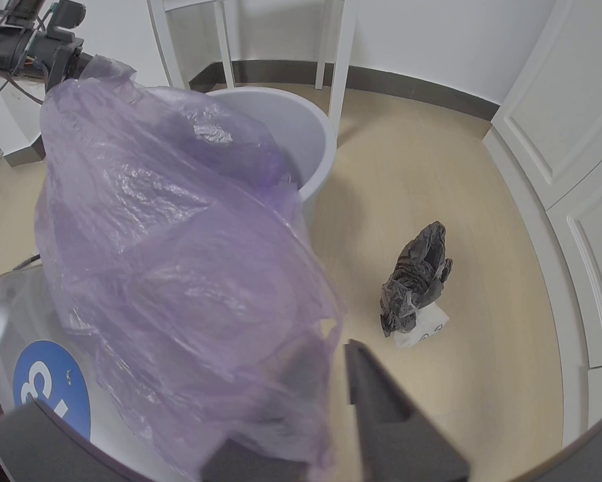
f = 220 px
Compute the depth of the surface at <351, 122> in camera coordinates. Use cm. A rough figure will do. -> 60
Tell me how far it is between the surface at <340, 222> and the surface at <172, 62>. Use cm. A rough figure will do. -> 47
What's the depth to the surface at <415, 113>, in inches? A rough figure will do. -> 26
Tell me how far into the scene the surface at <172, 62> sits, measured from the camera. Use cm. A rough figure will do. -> 31
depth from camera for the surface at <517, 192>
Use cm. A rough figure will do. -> 44
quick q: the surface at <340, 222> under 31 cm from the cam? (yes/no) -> no
